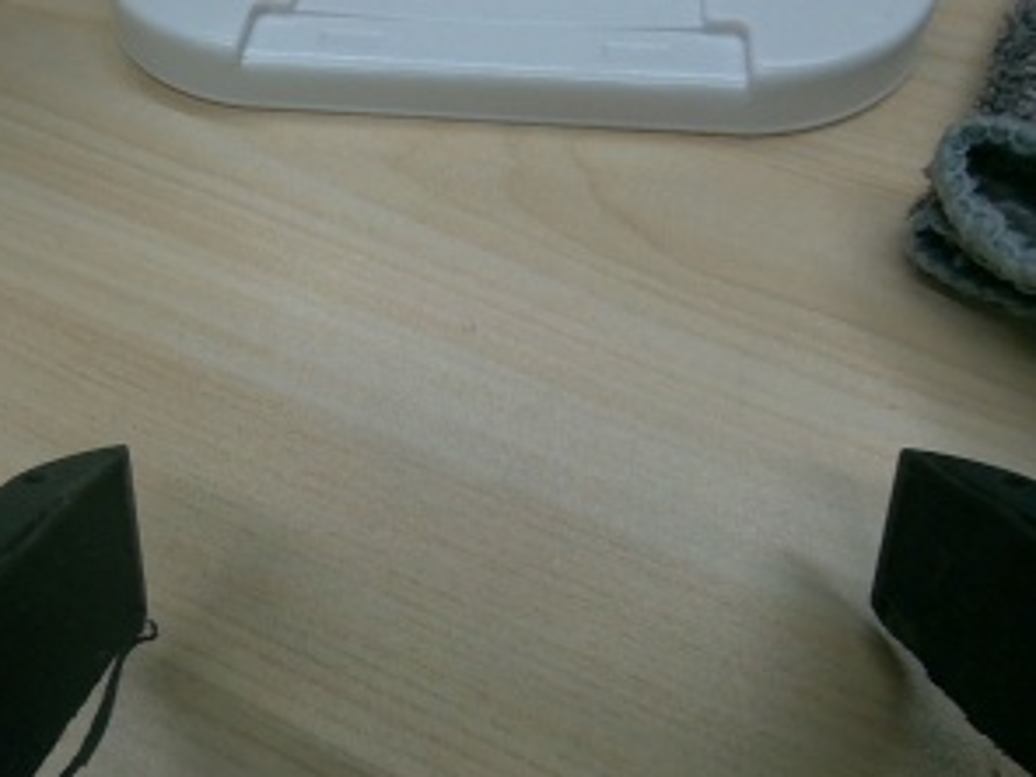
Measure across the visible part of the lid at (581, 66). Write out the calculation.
Actual size ≈ 14.7 cm
Opposite edges: (138, 66), (908, 66)
Apparent size = 908 − 138 = 770 px
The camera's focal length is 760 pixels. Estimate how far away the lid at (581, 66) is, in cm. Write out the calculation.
Depth = focal length × actual size ÷ apparent size = 760 × 14.7 ÷ 770 = 14.5 cm
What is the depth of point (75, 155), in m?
0.146
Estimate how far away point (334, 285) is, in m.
0.128
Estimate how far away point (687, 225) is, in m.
0.131
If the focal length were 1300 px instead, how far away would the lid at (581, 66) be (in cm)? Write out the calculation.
Depth = focal length × actual size ÷ apparent size = 1300 × 14.7 ÷ 770 = 24.8 cm
